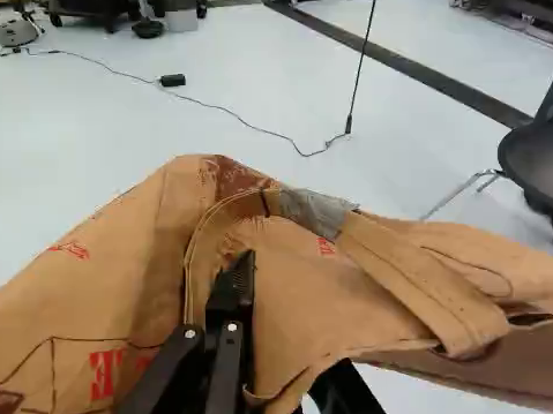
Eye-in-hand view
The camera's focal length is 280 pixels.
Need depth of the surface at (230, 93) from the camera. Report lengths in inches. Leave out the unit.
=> 82.8
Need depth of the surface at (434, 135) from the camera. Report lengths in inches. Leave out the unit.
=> 71.2
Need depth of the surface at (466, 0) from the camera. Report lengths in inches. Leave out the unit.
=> 153.9
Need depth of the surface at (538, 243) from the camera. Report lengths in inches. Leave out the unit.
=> 48.9
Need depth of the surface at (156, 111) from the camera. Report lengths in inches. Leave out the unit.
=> 74.3
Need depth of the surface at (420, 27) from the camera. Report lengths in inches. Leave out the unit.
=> 131.2
